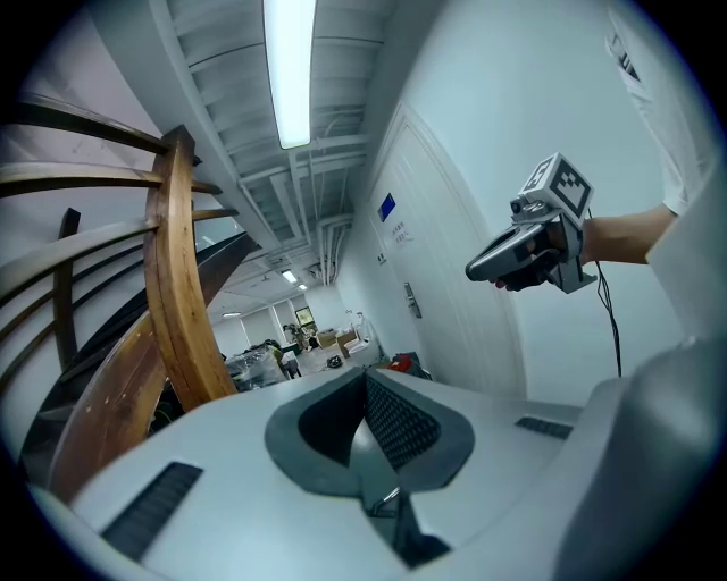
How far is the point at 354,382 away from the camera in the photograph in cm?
9.5

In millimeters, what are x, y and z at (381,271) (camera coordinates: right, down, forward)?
(217, -175, 2034)

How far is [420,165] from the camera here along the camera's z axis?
83.5 cm

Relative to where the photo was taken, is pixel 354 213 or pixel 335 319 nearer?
pixel 354 213

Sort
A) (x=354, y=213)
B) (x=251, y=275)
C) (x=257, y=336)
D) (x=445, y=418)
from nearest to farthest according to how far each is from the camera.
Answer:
(x=445, y=418) → (x=354, y=213) → (x=251, y=275) → (x=257, y=336)

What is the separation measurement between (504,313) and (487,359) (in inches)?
14.73

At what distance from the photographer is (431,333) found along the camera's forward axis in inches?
56.24

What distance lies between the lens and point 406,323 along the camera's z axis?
6.177ft

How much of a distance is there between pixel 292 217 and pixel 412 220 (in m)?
1.42

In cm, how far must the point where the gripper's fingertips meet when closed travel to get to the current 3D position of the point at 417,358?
195.6

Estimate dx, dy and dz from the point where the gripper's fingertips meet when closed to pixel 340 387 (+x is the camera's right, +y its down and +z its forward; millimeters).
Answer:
(-21, 3, -24)

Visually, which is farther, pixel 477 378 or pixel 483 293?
pixel 477 378

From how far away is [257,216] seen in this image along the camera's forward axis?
1560mm

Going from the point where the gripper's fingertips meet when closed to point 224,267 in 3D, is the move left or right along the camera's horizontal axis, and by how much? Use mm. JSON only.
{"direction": "left", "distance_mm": 999}

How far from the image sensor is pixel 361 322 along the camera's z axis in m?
4.14

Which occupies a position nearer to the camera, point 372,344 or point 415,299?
point 415,299

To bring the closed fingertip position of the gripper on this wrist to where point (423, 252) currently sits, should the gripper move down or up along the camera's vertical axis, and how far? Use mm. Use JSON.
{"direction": "up", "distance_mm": 292}

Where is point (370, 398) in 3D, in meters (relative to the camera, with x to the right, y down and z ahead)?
(0.005, 0.070, 0.095)

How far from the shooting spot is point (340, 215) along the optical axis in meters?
2.17

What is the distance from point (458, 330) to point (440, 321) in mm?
183

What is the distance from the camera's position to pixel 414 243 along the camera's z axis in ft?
3.95

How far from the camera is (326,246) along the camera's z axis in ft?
9.96

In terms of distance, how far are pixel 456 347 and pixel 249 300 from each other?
197.04 inches

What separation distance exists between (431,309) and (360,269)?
5.757 ft

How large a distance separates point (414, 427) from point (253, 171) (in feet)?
6.34

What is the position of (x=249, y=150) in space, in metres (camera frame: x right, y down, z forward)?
(-0.926, -1.112, 1.012)

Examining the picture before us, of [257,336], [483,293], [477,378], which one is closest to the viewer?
[483,293]
